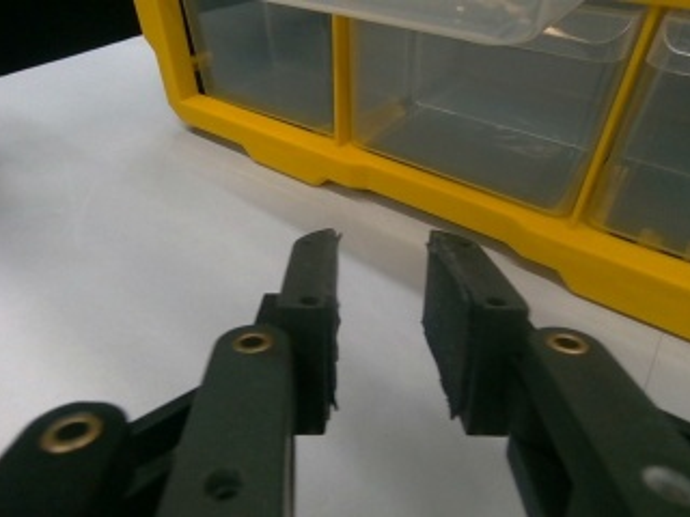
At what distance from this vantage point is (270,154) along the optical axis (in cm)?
27.2

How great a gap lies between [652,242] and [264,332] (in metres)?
0.170

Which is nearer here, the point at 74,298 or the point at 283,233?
the point at 74,298

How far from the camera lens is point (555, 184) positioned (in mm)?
189

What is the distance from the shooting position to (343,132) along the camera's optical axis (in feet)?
0.798

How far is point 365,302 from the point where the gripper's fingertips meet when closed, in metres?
0.090

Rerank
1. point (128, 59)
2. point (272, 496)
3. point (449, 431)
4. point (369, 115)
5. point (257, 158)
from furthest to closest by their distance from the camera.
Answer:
point (128, 59), point (257, 158), point (369, 115), point (449, 431), point (272, 496)

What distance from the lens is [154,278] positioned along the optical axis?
21.3 centimetres

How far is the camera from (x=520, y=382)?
7.6 centimetres

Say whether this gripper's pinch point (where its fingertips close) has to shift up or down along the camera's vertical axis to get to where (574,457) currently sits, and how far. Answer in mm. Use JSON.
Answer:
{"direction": "down", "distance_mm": 18}

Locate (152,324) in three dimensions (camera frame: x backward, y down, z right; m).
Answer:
(-0.192, 0.027, -0.079)

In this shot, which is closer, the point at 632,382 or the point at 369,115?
the point at 632,382

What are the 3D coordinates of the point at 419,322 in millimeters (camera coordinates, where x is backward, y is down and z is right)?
(-193, 26, 31)

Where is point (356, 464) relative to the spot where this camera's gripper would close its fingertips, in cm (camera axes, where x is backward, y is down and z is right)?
(-3.6, 5.9, -0.5)

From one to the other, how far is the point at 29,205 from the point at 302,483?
0.719 feet

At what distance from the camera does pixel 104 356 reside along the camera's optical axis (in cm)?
18.0

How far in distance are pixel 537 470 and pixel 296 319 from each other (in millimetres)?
43

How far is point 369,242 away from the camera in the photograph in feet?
0.758

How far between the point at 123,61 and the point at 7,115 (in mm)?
123

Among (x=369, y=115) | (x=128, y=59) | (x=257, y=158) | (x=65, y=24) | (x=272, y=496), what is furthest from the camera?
(x=65, y=24)

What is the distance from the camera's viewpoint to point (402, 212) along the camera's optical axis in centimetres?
24.8

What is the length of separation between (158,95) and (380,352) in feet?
0.972

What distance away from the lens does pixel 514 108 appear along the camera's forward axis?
0.184 m

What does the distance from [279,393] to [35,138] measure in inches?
13.28

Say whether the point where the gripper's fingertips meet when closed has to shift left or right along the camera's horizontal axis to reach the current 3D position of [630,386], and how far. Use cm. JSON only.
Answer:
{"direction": "right", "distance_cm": 3.0}

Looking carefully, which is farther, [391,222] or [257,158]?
[257,158]

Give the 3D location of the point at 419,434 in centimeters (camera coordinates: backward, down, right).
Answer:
(-15.7, 5.9, 2.5)
